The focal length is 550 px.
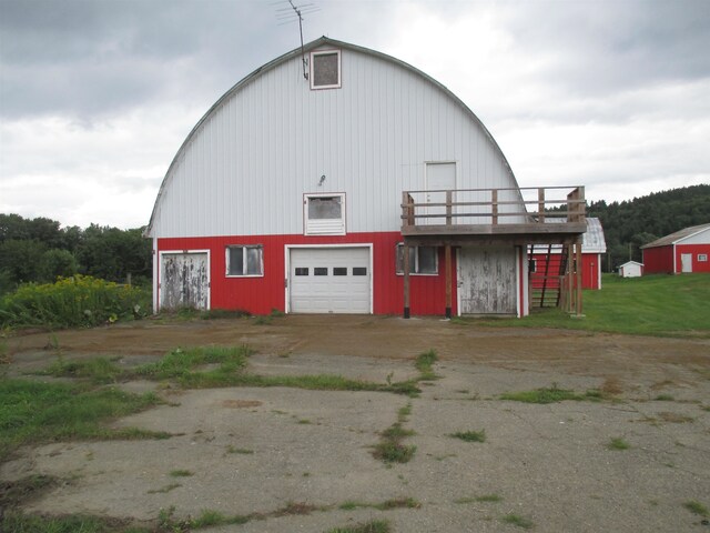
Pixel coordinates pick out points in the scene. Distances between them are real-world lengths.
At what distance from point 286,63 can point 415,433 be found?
1631 centimetres

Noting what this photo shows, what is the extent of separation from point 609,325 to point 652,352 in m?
4.25

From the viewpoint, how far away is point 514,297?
17.5 meters

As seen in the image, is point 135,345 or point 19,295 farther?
point 19,295

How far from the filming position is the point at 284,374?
8.55 metres

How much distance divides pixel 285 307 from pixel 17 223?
6704 centimetres

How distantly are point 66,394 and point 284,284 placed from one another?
11.9 m

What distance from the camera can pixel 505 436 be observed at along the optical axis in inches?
215

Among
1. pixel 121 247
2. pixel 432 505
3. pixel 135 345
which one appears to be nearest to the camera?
pixel 432 505

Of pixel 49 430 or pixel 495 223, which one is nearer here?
pixel 49 430

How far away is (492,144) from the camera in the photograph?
17.8 metres

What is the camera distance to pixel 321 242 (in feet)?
61.4

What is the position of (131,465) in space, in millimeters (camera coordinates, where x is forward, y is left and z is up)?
(4836, 1974, -1758)

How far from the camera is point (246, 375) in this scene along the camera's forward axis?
27.4ft

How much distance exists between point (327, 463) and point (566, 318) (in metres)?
12.7

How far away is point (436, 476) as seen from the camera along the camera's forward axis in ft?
14.7

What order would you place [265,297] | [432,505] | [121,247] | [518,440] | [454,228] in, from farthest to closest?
[121,247]
[265,297]
[454,228]
[518,440]
[432,505]

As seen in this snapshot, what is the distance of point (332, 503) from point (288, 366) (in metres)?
5.30

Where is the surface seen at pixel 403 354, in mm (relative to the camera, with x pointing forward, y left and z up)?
(10375, -914, -1671)

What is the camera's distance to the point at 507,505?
394 cm

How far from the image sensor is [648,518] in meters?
3.74

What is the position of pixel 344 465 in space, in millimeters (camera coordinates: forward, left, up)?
(4746, 91, -1725)

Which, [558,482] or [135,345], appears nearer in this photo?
[558,482]
